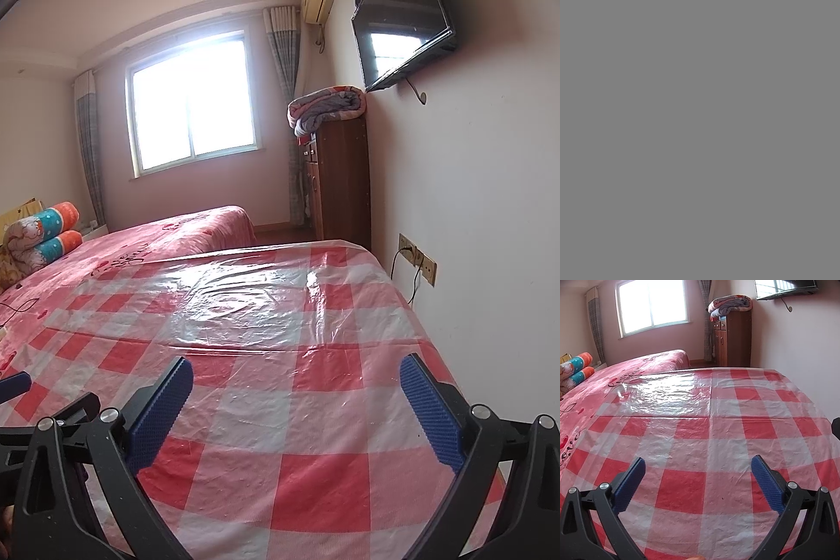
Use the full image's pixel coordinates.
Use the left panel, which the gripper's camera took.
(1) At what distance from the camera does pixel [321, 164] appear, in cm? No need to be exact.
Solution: Approximately 143 centimetres
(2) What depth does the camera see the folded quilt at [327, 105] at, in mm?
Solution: Approximately 1227 millimetres
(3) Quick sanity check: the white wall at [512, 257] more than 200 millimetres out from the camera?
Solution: Yes
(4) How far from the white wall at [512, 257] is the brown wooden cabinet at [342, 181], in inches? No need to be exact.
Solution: Approximately 47 inches
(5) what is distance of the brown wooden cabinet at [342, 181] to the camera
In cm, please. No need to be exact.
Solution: Approximately 147 centimetres
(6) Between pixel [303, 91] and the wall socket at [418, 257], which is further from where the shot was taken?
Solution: Pixel [303, 91]
